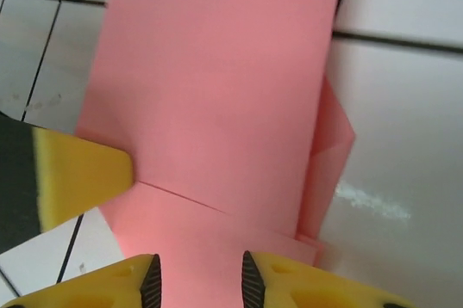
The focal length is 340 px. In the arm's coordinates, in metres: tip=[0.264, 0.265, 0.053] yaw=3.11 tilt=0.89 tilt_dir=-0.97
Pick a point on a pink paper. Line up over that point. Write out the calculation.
Pink paper: at (201, 243)
Where the gripper would land: (273, 255)
Offset right in the image ≈ -0.024 m
Offset up in the image ≈ 0.004 m
Image right, in the arm's axes = (cos(yaw), sin(yaw)) = (cos(3.11), sin(3.11)) = (-1.000, 0.032)
Image up, in the arm's axes = (-sin(yaw), cos(yaw)) = (-0.032, -1.000)
Move = offset right × image right + offset up × image up = -0.024 × (-1.000, 0.032) + 0.004 × (-0.032, -1.000) = (0.024, -0.005) m
Goal = tip + move = (0.264, 0.265) + (0.024, -0.005) = (0.288, 0.260) m
Length of the move = √(0.024² + (-0.005)²) = 0.025 m
Lined up to begin with (within 0.02 m)? 0.025 ≥ 0.02, so no
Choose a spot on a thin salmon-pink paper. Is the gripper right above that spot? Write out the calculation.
Thin salmon-pink paper: at (207, 77)
Where the gripper would land: (273, 255)
Offset right in the image ≈ -0.015 m
Offset up in the image ≈ 0.071 m
Image right, in the arm's axes = (cos(yaw), sin(yaw)) = (cos(3.11), sin(3.11)) = (-1.000, 0.032)
Image up, in the arm's axes = (-sin(yaw), cos(yaw)) = (-0.032, -1.000)
Move = offset right × image right + offset up × image up = -0.015 × (-1.000, 0.032) + 0.071 × (-0.032, -1.000) = (0.013, -0.071) m
Goal = tip + move = (0.264, 0.265) + (0.013, -0.071) = (0.277, 0.194) m
Length of the move = √(0.013² + (-0.071)²) = 0.072 m
Lined up (within 0.02 m)? 0.072 ≥ 0.02, so no
